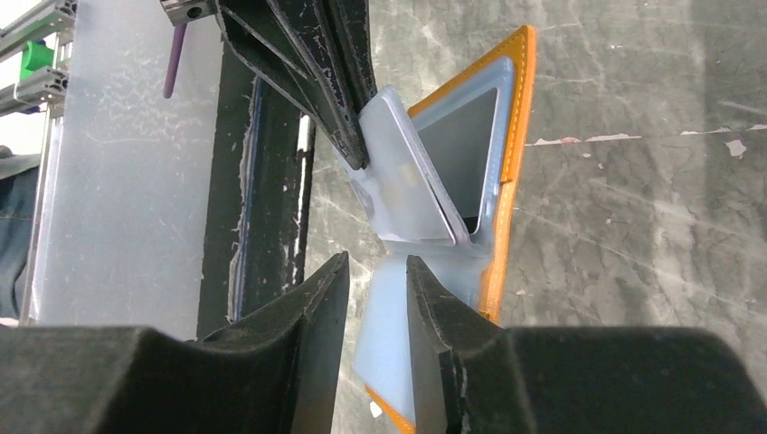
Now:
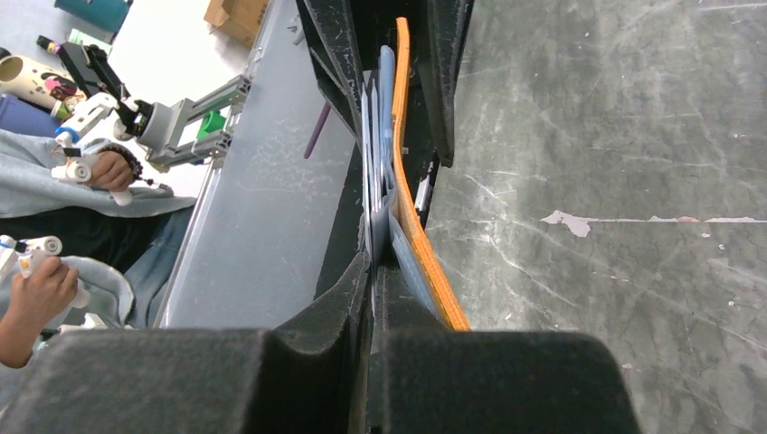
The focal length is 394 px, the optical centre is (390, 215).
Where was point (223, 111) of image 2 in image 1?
[48, 41]
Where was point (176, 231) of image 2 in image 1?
[27, 197]
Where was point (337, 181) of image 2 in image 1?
[208, 124]
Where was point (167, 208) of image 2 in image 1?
[10, 171]
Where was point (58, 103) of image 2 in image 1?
out of view
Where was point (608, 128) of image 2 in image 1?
[492, 44]
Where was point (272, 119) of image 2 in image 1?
[115, 50]
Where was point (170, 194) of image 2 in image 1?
[8, 154]
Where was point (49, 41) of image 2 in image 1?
out of view
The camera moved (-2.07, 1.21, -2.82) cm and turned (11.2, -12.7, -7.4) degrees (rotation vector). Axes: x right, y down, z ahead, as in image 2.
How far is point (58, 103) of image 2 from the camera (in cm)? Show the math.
Same point in image 1: out of view, so can't triangulate
Depth ~ 195.7 cm
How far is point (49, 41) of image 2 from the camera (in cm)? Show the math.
Same point in image 1: out of view, so can't triangulate
Depth ~ 207.7 cm
